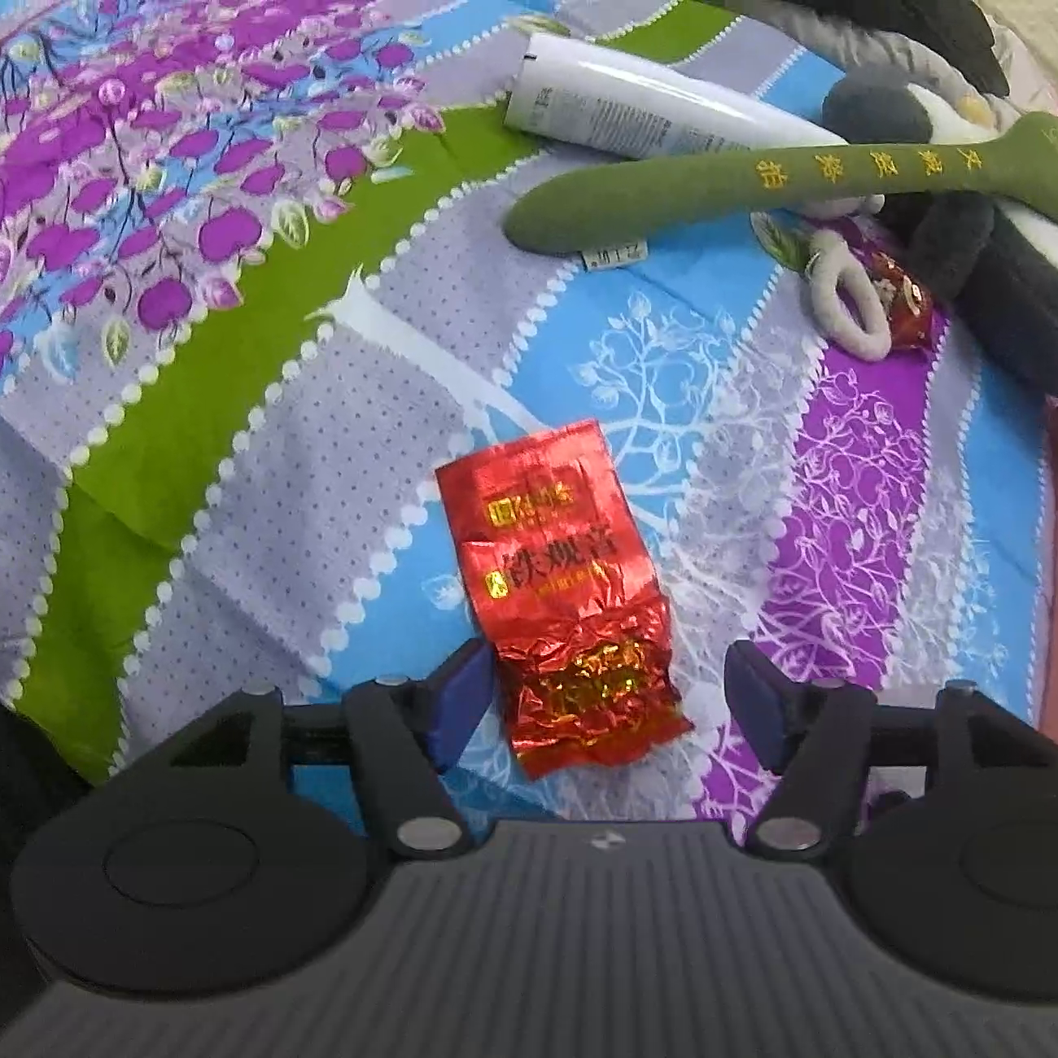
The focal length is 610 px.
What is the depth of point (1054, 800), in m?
0.06
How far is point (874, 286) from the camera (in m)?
0.32
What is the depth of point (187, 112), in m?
0.19
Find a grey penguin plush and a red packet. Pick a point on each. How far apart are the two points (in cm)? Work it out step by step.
Grey penguin plush: pixel (1025, 281), depth ≈ 29.9 cm
Red packet: pixel (560, 578), depth ≈ 18.0 cm
Difference in the image plane ≈ 32.1 cm
Depth difference = 29.9 - 18.0 = 11.9 cm
Total distance = sqrt(difference in the image plane^2 + depth difference^2) = sqrt(32.1^2 + 11.9^2) = 34.2 cm
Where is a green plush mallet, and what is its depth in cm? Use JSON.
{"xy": [1043, 163], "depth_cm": 27.9}
